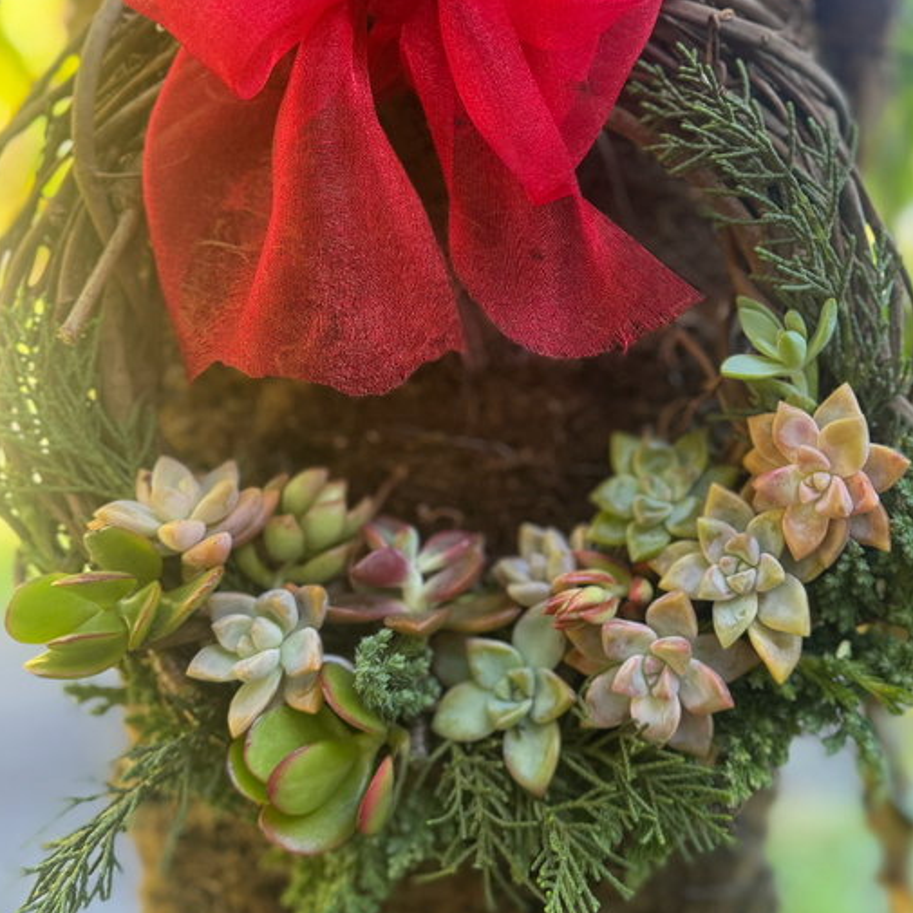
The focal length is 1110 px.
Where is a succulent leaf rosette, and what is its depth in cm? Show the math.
Location: (102, 608)
Opposite edges: (13, 639), (221, 568)
Apparent span = sqrt((221 - 13)**2 + (639 - 568)**2) = 220 px
True span ~ 6.7 cm
Distance = focal length * true span / apparent span = 1110 * 6.7 / 220 = 33.8 cm
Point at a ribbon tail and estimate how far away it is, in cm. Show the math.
Location: (293, 225)
Opposite edges: (185, 55), (369, 391)
Apparent span = sqrt((369 - 185)**2 + (391 - 55)**2) = 383 px
True span ~ 11.5 cm
Distance = focal length * true span / apparent span = 1110 * 11.5 / 383 = 33.3 cm
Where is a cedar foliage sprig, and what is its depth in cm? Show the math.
Location: (789, 214)
Opposite edges: (680, 47), (908, 380)
Apparent span = sqrt((908 - 680)**2 + (380 - 47)**2) = 404 px
True span ~ 12.8 cm
Distance = focal length * true span / apparent span = 1110 * 12.8 / 404 = 35.2 cm
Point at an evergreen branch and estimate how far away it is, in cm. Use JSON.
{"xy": [98, 839], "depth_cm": 33.7}
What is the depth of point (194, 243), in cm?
36.2
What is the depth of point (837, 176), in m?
0.355
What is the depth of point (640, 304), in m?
0.345
